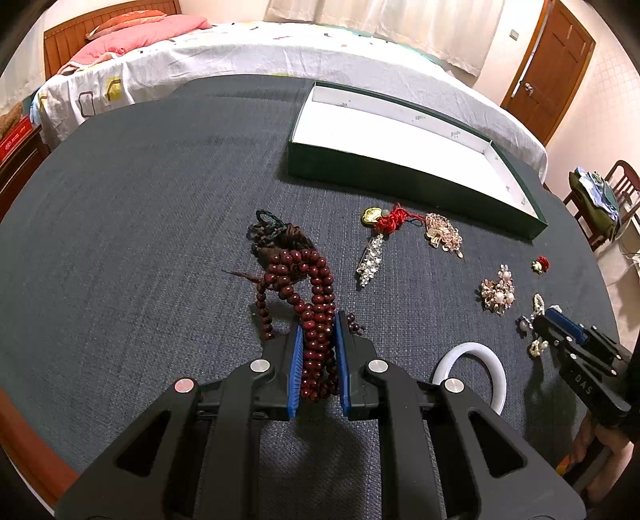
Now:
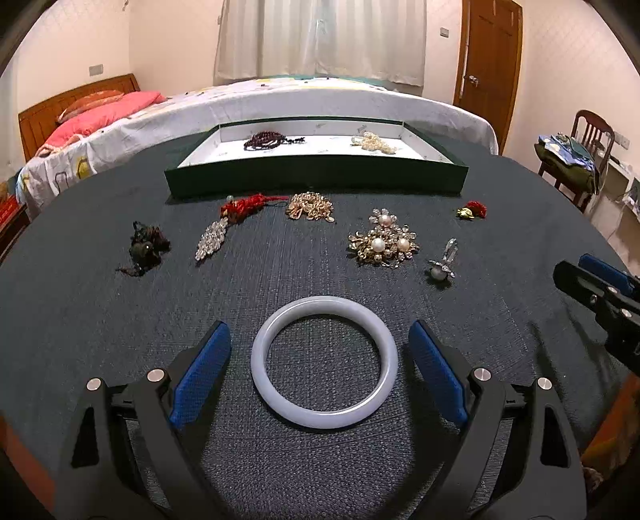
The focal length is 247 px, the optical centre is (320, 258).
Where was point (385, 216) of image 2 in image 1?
[506, 272]
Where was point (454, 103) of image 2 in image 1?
[504, 102]
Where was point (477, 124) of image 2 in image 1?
[536, 148]
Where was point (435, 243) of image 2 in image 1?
[522, 294]
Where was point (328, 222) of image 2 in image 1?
[458, 257]
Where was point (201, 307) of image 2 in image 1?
[376, 342]
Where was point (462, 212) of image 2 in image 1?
[536, 266]
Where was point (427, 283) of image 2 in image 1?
[516, 331]
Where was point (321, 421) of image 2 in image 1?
hidden
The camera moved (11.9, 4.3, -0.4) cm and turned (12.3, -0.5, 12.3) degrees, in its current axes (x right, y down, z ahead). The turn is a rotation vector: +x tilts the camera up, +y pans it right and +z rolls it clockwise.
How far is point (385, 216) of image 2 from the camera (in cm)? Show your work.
Same point in image 1: (506, 272)
Lens distortion: too large to triangulate
Estimated depth ≈ 16.7 cm
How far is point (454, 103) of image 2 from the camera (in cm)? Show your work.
Same point in image 1: (504, 102)
Lens distortion: too large to triangulate
Estimated depth ≈ 167.5 cm
